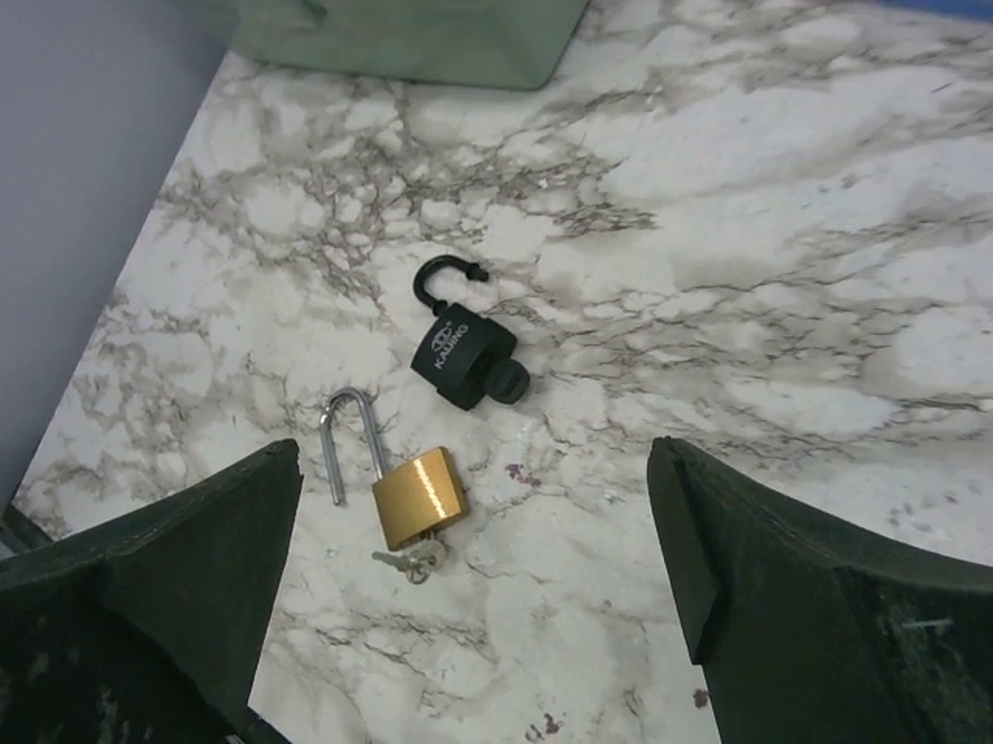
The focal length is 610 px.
how far ahead of the gripper tips is the black padlock at 463,355 along its axis -> 16.7 cm
How far to go forward till I'm level with the brass padlock at 419,496? -> 10.1 cm
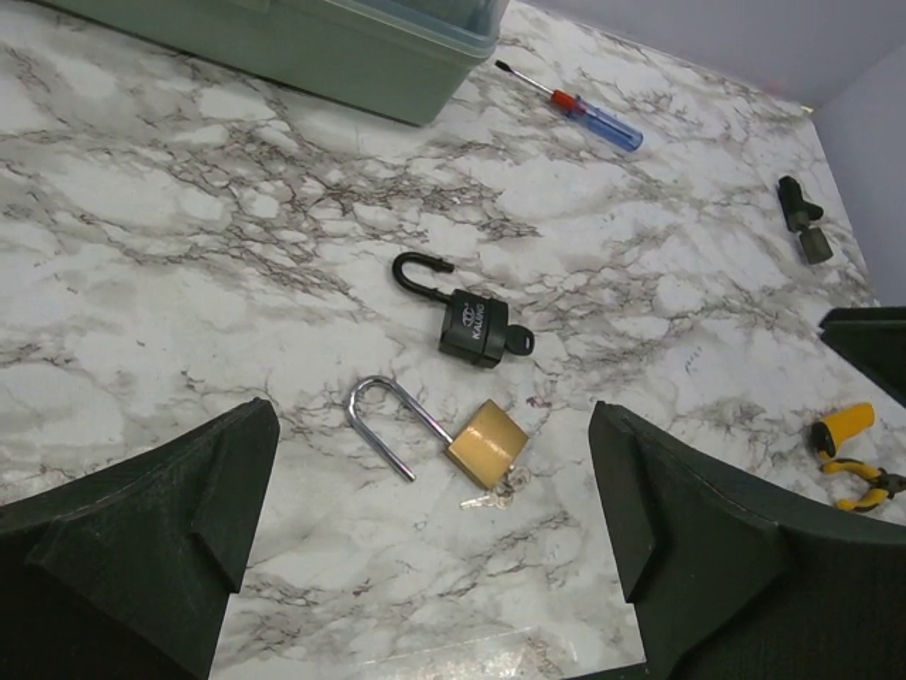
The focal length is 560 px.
how far ahead of the gripper tips is the black padlock at 476,333 along its axis -> 20.9 cm
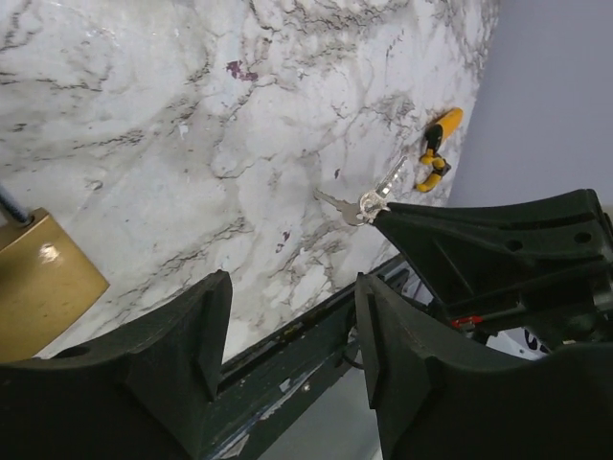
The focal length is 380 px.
how far ahead of the gripper tips is the key at 356,219 along its axis -> 8.4 cm
